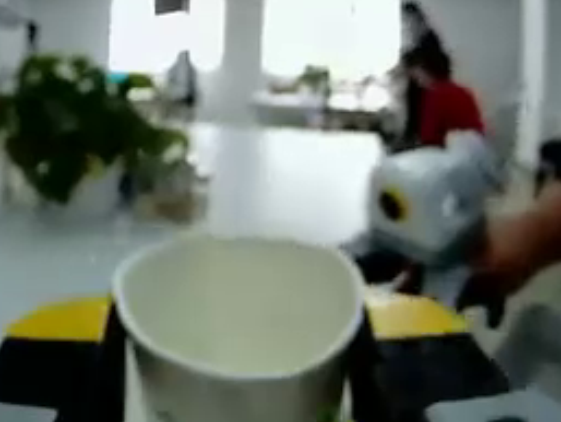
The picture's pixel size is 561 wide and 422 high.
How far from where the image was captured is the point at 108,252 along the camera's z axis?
0.708 meters

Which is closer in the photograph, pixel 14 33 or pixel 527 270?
pixel 527 270

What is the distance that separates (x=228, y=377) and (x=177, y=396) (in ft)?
0.050

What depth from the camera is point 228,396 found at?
9.0 centimetres

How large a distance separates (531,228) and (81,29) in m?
6.313

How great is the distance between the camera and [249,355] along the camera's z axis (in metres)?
0.143

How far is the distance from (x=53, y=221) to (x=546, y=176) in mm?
2372

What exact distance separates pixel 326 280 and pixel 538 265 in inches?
12.05

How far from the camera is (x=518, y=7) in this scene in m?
4.369

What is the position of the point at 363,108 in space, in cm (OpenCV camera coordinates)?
(60.8, -72.0, 327.5)

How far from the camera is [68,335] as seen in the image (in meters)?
0.091

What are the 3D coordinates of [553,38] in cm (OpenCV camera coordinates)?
(275.9, -149.1, 379.8)

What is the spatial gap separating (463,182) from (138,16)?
582.8 cm

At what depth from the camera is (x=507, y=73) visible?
15.027 feet

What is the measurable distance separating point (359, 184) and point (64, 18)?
5877 millimetres

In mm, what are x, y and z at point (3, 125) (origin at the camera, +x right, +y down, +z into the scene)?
(-491, -131, 712)

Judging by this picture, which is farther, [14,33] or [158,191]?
[14,33]

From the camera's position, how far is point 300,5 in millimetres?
4921

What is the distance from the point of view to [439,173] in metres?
0.313

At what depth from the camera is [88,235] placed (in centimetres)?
75.9

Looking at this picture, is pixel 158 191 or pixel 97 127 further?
pixel 158 191

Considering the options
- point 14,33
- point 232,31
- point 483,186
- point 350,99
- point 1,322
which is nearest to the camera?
point 483,186

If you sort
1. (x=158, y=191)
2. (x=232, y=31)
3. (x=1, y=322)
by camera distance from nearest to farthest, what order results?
(x=1, y=322) < (x=158, y=191) < (x=232, y=31)
